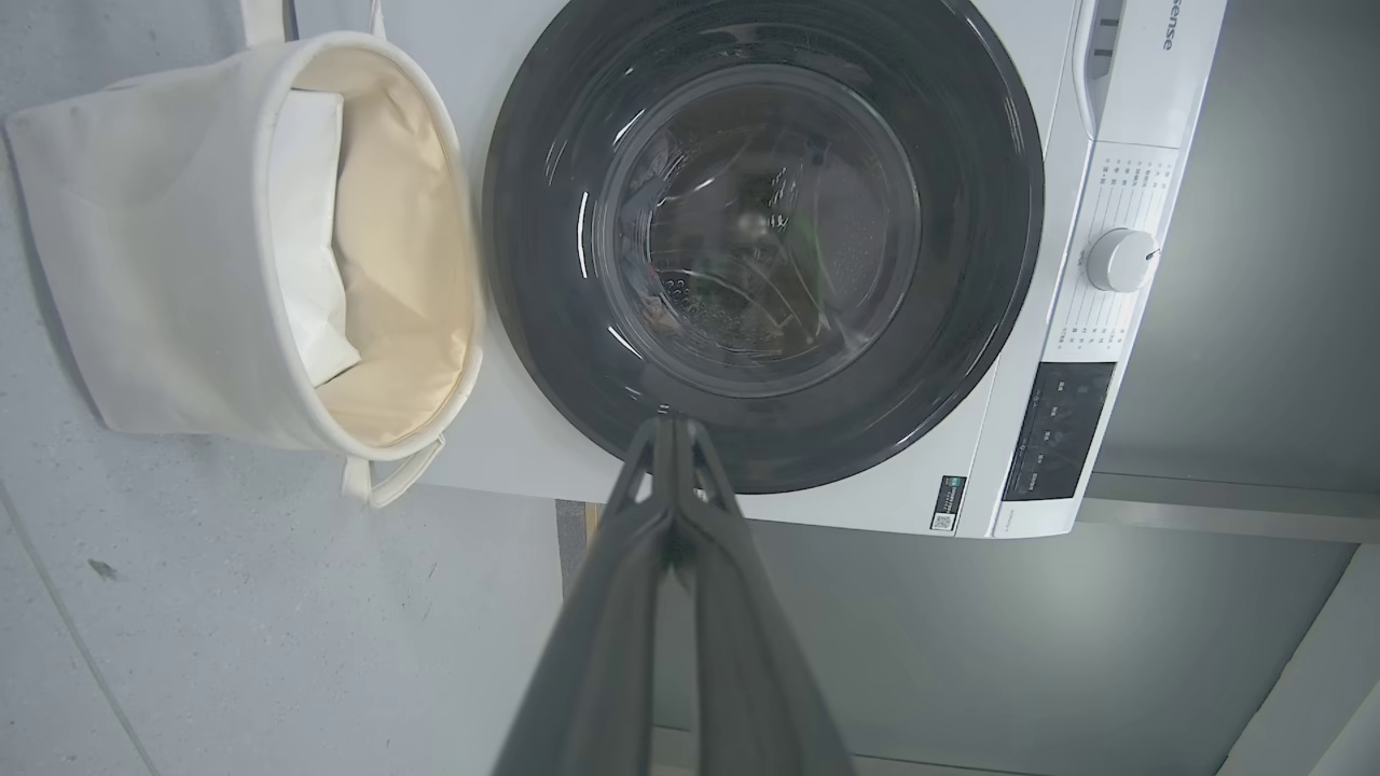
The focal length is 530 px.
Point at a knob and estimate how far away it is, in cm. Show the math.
Position in the image: (1123, 257)
Edges: (1114, 291), (1130, 229)
Span in the image = √((1130 - 1114)² + (291 - 229)²) = 64 px
Actual span ≈ 5.0 cm
Distance = focal length × actual span / span in the image = 530 × 5.0 / 64 = 41.4 cm
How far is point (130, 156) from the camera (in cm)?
28.7
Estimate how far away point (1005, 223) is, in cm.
41.7
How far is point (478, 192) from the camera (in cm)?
49.8
